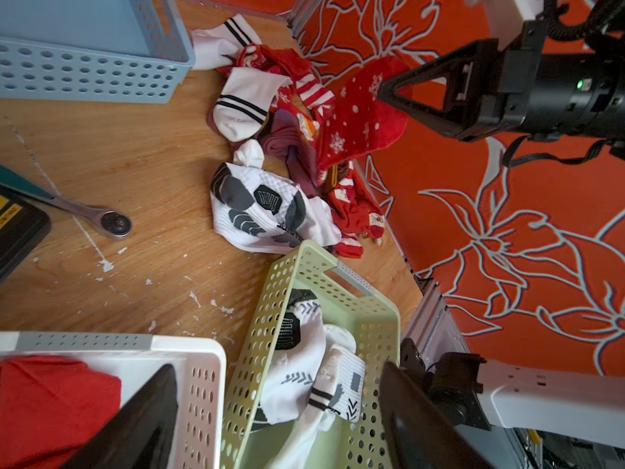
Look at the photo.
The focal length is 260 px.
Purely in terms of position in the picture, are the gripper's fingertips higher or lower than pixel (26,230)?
Lower.
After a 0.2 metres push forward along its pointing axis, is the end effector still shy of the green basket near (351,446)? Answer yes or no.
No.
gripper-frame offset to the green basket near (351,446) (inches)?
3.9 inches to the right, 12.4 inches down, 4.9 inches forward.
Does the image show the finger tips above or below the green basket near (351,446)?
Above.
